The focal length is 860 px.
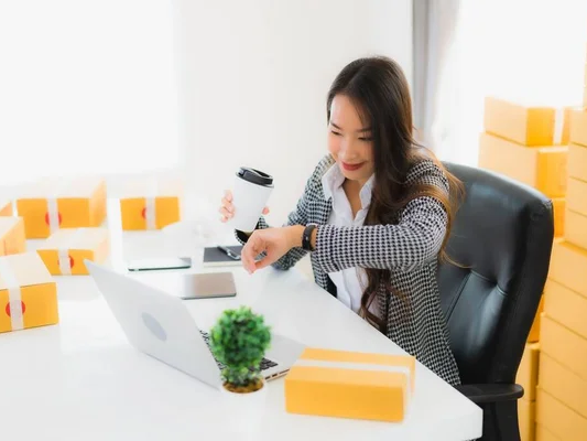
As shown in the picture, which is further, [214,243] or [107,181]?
[107,181]

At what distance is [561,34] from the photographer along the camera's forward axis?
270cm

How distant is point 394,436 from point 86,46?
2.29 meters

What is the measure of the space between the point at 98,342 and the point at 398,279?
59 cm

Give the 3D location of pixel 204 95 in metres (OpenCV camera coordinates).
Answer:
(-0.33, -0.46, 3.21)

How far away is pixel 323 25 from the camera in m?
3.24

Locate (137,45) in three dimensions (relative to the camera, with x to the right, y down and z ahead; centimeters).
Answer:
(-57, -64, 314)

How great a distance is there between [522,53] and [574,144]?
2.02ft

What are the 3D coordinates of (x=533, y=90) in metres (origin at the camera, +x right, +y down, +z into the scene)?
(0.77, -0.41, 2.77)

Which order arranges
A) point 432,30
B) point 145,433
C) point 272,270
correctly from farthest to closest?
point 432,30 → point 272,270 → point 145,433

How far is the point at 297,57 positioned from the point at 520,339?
1870 mm

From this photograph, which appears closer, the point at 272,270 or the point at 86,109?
the point at 272,270

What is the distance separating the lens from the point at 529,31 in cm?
276

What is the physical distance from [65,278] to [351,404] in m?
1.02

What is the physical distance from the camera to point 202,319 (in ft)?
5.61

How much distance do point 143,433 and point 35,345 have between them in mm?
458

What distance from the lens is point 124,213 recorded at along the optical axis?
7.95 ft

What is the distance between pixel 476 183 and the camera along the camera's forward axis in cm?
174

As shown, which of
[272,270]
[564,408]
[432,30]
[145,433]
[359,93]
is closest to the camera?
[145,433]

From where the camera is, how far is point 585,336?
229cm

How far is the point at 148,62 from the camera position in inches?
125

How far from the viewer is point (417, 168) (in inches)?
68.5

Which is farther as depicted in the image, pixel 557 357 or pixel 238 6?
pixel 238 6
